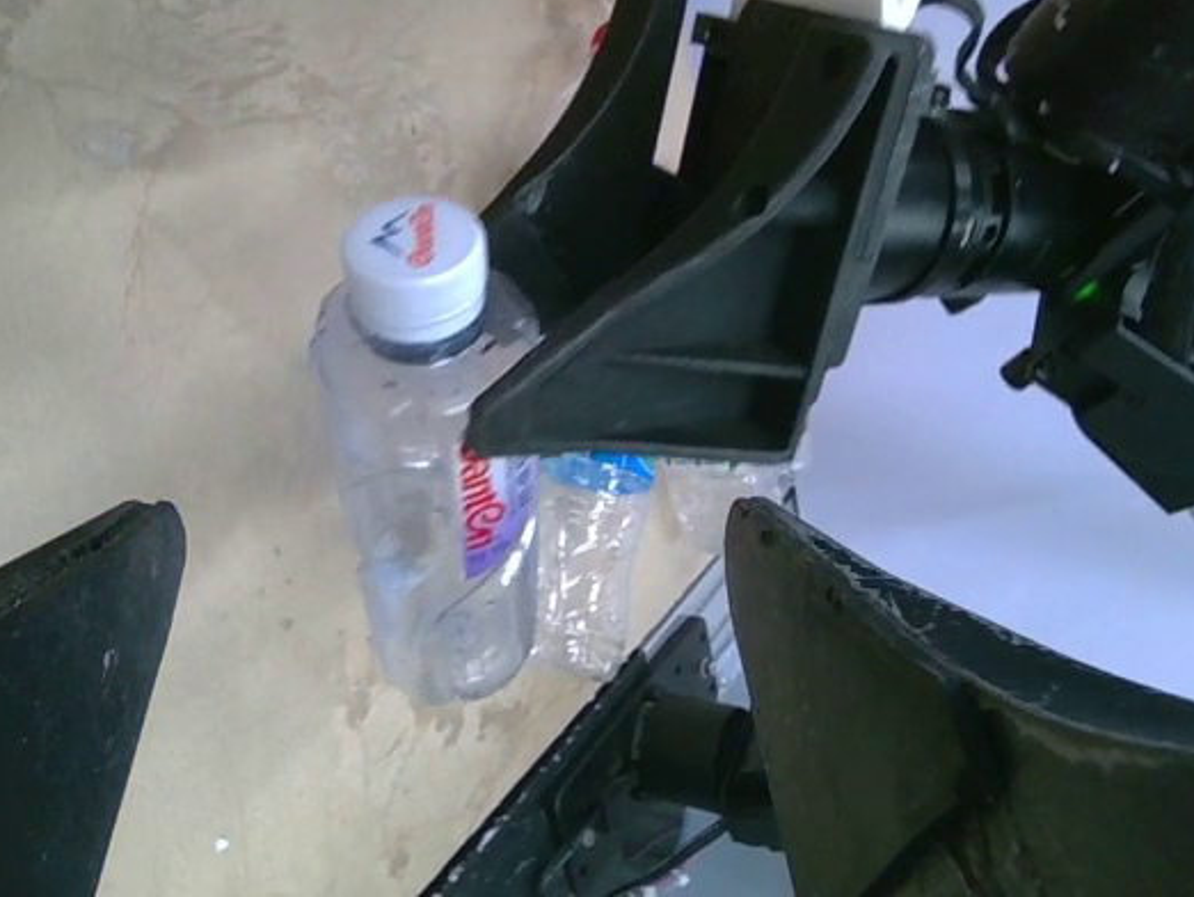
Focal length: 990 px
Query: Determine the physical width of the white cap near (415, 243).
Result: 30 mm
